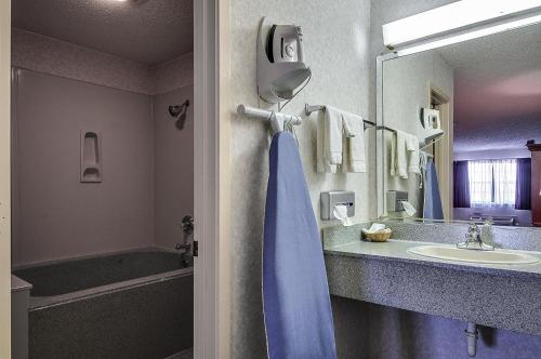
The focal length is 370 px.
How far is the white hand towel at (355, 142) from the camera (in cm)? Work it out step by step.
Opposite edges: (352, 113), (358, 173)
True size across the line of sight ~ 27.8 cm
Size in the image = sqrt((358 - 352)**2 + (173 - 113)**2) = 60 px
Depth = focal length * true size / size in the image = 370 * 27.8 / 60 = 171.4 cm
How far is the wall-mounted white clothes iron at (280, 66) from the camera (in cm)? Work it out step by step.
Opposite edges: (284, 24), (283, 102)
True size across the line of sight ~ 28.8 cm
Size in the image = sqrt((284 - 283)**2 + (102 - 24)**2) = 78 px
Depth = focal length * true size / size in the image = 370 * 28.8 / 78 = 136.6 cm
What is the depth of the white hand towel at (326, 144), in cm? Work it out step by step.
Opposite edges: (330, 107), (326, 173)
True size across the line of sight ~ 28.8 cm
Size in the image = sqrt((330 - 326)**2 + (173 - 107)**2) = 66 px
Depth = focal length * true size / size in the image = 370 * 28.8 / 66 = 161.5 cm
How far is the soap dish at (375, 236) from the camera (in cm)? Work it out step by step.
Opposite edges: (362, 236), (392, 233)
True size across the line of sight ~ 15.1 cm
Size in the image = sqrt((392 - 362)**2 + (236 - 233)**2) = 30 px
Depth = focal length * true size / size in the image = 370 * 15.1 / 30 = 186.2 cm
